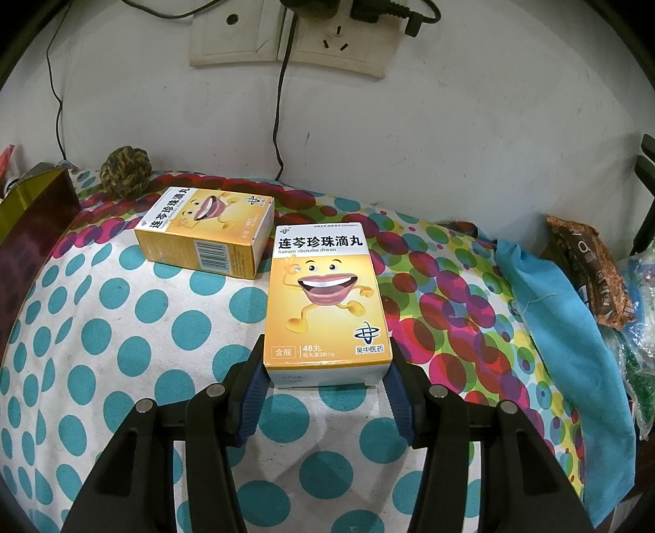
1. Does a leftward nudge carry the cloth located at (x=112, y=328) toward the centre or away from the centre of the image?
away from the centre
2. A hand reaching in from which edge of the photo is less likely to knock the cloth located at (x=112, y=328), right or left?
right
